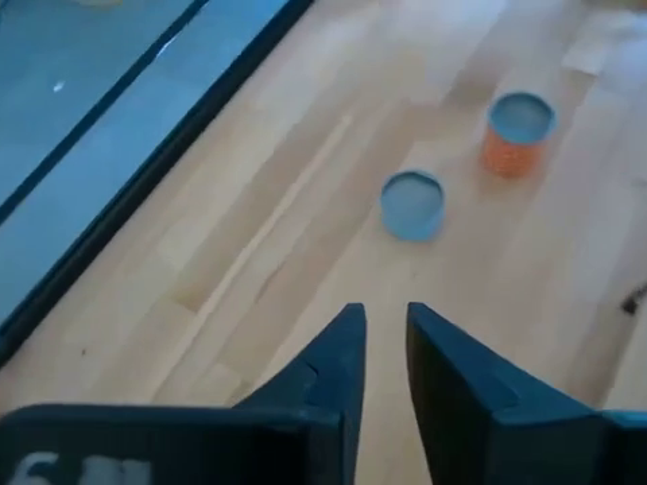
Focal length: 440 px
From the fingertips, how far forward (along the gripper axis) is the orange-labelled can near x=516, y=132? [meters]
0.345

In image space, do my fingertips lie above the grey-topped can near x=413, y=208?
no

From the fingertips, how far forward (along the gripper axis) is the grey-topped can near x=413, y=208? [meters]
0.328

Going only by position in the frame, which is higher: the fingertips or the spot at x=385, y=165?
the spot at x=385, y=165

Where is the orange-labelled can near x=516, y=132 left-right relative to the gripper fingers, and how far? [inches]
6.3 right

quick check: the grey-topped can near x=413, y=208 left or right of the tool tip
right

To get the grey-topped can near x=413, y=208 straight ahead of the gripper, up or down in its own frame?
down

